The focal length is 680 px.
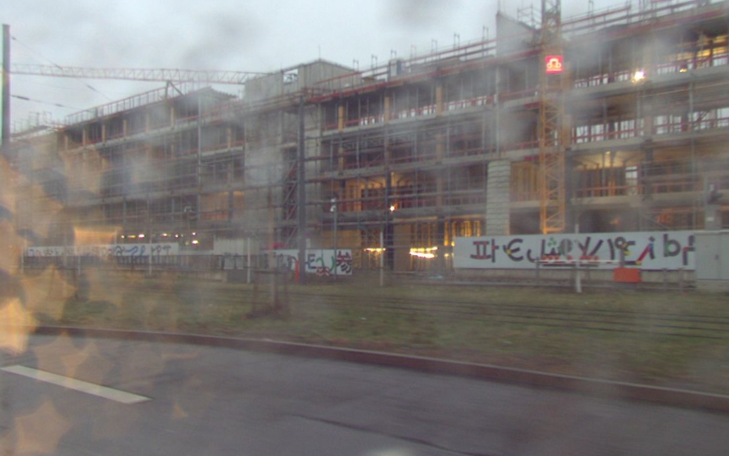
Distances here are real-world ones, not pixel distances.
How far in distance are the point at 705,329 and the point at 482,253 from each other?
1198 inches

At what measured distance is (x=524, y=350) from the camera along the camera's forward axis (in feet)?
31.4

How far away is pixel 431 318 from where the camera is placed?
53.0ft

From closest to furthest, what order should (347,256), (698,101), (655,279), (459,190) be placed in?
(655,279) < (698,101) < (347,256) < (459,190)

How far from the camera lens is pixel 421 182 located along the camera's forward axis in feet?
202

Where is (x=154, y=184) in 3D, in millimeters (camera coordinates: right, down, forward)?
(-24509, -4979, 78812)

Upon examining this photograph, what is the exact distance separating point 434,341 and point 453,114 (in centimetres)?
4459

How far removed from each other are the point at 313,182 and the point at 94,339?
50.8 m

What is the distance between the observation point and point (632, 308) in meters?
19.6

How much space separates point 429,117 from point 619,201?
16.9 meters

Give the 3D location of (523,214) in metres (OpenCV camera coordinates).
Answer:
(11.65, -0.95, 50.14)

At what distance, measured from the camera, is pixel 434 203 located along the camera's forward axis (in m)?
55.3

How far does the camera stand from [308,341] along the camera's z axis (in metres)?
10.2

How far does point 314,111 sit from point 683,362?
2268 inches

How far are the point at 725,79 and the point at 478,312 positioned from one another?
3224cm

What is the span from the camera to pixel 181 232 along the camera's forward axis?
75.3 m

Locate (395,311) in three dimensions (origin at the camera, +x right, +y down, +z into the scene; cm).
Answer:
(85, 223, 1866)

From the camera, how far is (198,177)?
7307 cm

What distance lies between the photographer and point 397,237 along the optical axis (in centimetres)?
5890

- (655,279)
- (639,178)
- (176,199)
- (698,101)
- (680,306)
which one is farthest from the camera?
(176,199)

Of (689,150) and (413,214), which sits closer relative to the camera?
(689,150)

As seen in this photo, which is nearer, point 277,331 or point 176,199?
point 277,331

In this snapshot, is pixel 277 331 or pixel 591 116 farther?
pixel 591 116
